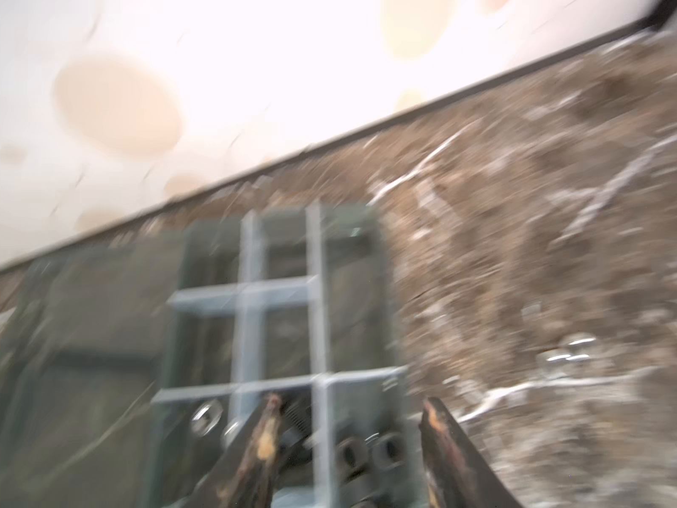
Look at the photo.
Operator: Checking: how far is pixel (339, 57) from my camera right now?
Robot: 0.334 m
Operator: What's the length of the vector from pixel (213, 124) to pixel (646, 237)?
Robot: 0.488 m
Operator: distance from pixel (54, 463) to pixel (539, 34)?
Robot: 0.738 m
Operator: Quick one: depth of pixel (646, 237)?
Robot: 0.281 m
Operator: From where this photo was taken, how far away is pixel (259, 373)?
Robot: 0.265 m
